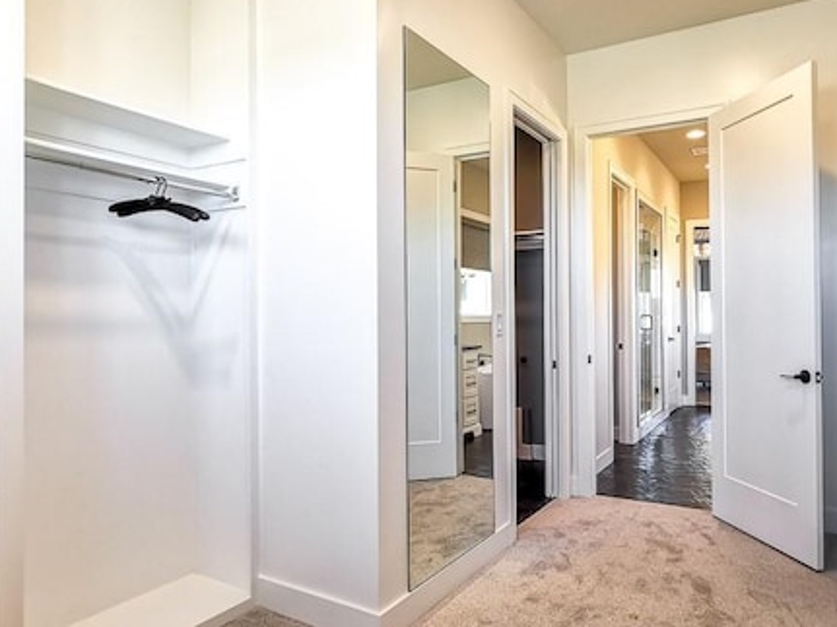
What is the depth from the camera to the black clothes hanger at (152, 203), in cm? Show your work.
Edge pixels: (107, 208), (210, 216)
Real size parallel to the image plane: about 37.3 cm
Apparent size = sqrt((210 - 107)^2 + (216 - 208)^2) = 103 px
Focal length: about 590 px
Distance from the camera = focal length * real size / apparent size = 590 * 37.3 / 103 = 213.7 cm
